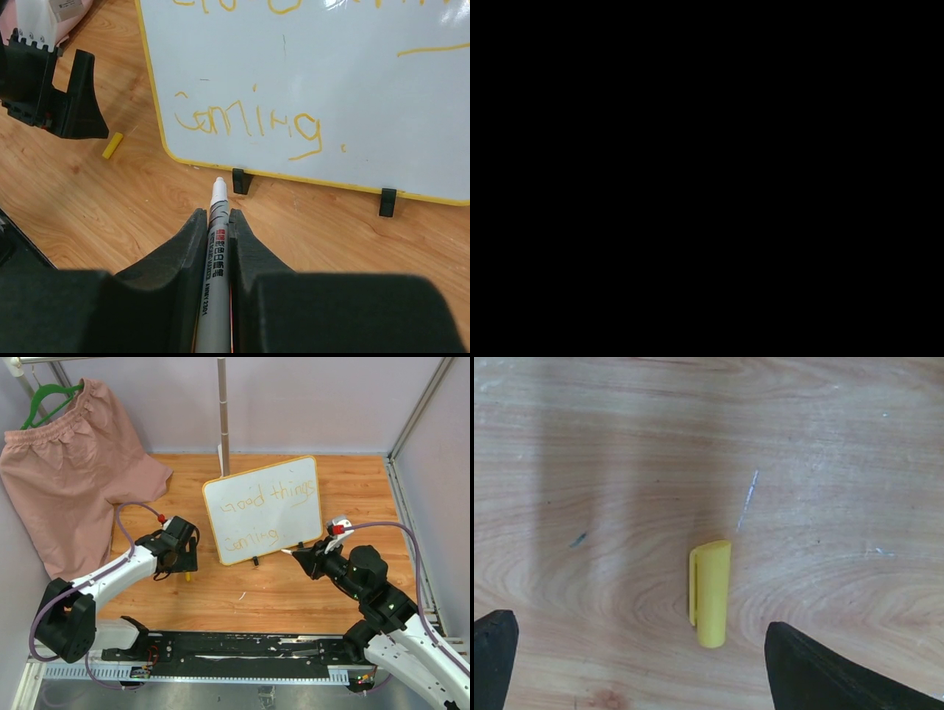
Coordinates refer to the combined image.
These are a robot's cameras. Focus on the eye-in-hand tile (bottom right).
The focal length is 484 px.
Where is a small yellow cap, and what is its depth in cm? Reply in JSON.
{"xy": [710, 593], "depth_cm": 17.8}
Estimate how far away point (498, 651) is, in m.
0.134
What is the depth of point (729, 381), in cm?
15.9
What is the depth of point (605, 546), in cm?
18.3
